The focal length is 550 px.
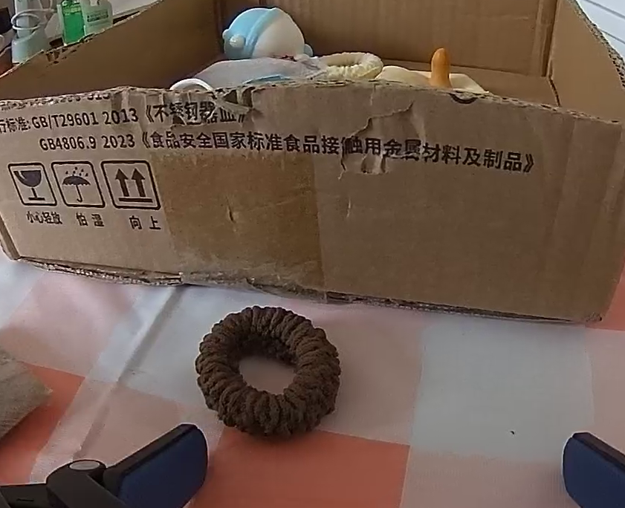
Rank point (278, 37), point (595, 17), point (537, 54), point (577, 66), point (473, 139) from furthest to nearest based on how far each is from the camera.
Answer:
point (595, 17) > point (537, 54) > point (278, 37) > point (577, 66) > point (473, 139)

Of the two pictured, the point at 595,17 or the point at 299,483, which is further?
the point at 595,17

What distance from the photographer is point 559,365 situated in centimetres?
16.5

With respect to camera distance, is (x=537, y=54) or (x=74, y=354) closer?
(x=74, y=354)

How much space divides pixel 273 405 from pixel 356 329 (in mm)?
48

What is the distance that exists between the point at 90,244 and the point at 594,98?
216mm

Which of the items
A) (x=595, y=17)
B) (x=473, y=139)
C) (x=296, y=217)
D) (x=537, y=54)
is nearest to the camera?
(x=473, y=139)

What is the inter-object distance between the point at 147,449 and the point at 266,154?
0.090 meters

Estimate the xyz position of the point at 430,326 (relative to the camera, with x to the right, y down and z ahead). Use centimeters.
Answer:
(4.0, 2.5, 18.5)

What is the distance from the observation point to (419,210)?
0.529 ft

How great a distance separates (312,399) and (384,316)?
0.050m

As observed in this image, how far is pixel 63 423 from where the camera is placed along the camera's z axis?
16.2cm

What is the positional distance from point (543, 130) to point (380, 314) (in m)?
0.087

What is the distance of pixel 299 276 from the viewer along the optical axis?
19.0 cm

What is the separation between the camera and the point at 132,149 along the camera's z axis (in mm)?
174

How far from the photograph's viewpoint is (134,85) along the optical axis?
0.309 m

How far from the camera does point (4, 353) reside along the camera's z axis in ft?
0.569

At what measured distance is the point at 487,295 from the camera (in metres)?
0.175

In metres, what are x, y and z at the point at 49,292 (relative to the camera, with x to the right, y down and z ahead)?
(-0.111, 0.014, 0.215)

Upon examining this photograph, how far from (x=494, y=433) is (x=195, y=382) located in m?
0.095

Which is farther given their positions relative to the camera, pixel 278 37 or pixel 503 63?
pixel 503 63

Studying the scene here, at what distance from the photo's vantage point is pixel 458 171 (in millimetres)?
150

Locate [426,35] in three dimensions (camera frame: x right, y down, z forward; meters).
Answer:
(0.074, -0.153, 0.358)
